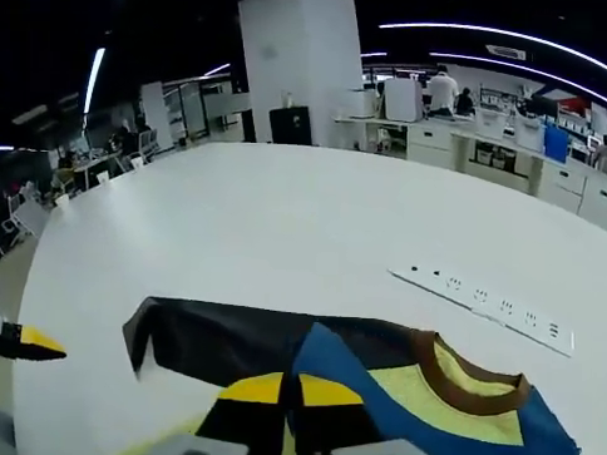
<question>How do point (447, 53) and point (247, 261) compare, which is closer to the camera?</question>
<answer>point (247, 261)</answer>
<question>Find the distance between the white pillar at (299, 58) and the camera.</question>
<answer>231.8 cm</answer>
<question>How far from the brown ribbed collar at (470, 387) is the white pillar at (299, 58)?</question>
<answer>286.2 cm</answer>
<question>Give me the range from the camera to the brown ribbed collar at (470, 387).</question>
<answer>17.5 cm</answer>
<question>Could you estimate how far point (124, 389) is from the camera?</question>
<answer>19.3 cm</answer>
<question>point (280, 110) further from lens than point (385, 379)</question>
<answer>yes</answer>
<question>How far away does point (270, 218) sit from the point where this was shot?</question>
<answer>52.7 cm</answer>
